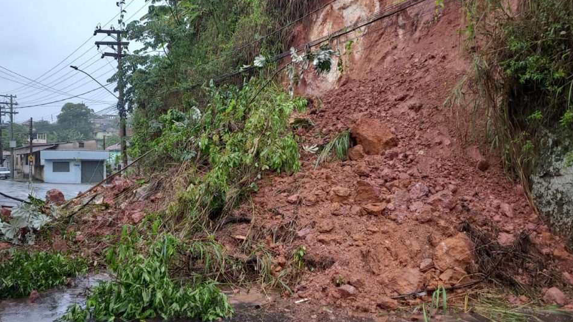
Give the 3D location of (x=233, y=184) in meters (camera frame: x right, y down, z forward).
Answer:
(-0.88, 0.40, 8.20)

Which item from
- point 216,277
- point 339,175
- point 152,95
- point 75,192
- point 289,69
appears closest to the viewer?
point 216,277

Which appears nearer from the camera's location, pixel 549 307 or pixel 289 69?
pixel 549 307

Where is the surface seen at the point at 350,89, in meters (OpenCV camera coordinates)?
(1.32, -1.47, 10.22)

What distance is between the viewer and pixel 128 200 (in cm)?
1085

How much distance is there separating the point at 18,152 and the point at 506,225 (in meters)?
57.5

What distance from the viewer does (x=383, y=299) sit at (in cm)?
521

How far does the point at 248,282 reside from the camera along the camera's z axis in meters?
6.24

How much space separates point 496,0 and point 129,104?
14.1 metres

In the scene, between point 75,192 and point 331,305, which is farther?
point 75,192

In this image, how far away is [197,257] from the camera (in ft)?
21.2

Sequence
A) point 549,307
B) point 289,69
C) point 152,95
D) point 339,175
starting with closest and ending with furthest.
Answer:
1. point 549,307
2. point 339,175
3. point 289,69
4. point 152,95

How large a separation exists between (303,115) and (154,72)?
7384mm

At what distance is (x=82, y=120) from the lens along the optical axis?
255 ft

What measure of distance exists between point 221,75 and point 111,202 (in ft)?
15.0

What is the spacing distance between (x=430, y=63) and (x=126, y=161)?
14.9 metres

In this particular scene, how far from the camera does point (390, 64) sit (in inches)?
388

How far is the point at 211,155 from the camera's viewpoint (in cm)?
876

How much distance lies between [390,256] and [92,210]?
6.91 meters

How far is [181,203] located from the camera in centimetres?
803

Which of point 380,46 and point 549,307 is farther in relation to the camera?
point 380,46

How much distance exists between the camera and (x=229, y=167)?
26.8 ft

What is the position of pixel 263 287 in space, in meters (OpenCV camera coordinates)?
(-0.28, 1.55, 6.01)
